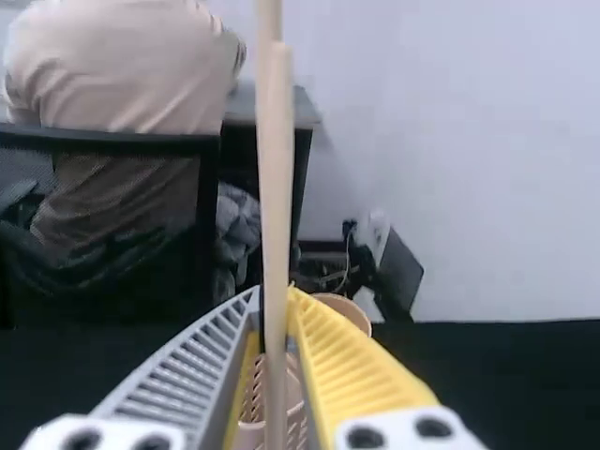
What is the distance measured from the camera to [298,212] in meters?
1.798

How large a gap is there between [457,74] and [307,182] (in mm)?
775

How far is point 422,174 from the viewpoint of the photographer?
137.0 cm

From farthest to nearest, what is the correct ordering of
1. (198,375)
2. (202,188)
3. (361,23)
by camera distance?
(361,23) > (202,188) > (198,375)

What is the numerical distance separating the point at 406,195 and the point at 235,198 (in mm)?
734

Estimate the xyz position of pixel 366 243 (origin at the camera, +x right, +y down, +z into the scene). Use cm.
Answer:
(32.1, 10.2, 179.7)

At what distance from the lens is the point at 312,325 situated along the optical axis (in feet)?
0.367

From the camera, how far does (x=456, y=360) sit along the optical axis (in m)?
0.595

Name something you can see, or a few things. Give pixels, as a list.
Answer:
- paper cup [354,313]
- chopstick [273,169]

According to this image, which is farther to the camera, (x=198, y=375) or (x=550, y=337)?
(x=550, y=337)

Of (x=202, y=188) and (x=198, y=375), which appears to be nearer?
(x=198, y=375)

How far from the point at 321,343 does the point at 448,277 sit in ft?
4.095

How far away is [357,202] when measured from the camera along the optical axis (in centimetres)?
182.4

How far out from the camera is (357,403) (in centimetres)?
8.6

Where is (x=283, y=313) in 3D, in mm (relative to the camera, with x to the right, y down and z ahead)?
(-2, 28, 125)

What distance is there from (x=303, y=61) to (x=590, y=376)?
1.373 m

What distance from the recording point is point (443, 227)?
126.7cm

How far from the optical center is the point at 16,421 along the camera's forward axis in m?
0.455
